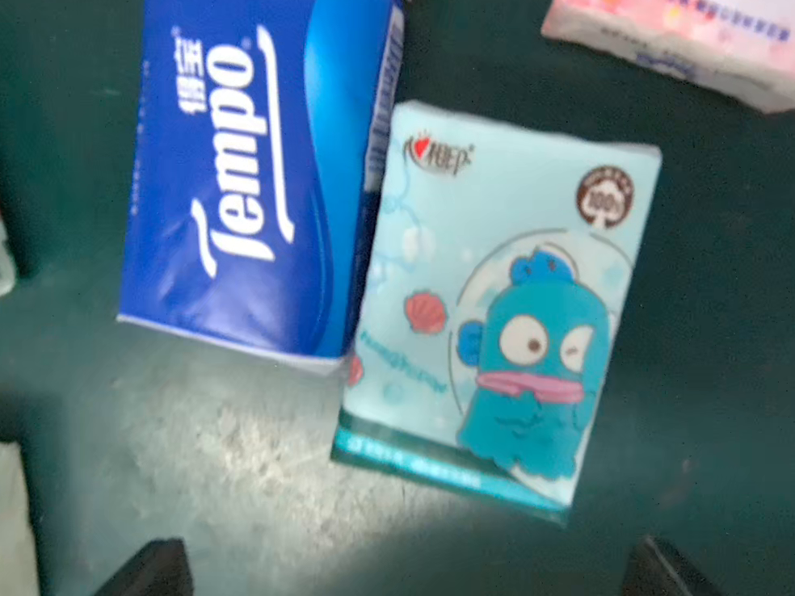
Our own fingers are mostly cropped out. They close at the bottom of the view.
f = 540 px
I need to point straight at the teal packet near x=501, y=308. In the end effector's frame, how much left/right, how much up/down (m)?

right 0.018, up 0.035

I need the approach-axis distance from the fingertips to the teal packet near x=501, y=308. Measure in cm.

3.1

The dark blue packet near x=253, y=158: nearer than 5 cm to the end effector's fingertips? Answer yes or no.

No

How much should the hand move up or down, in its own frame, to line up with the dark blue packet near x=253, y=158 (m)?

up 0.059

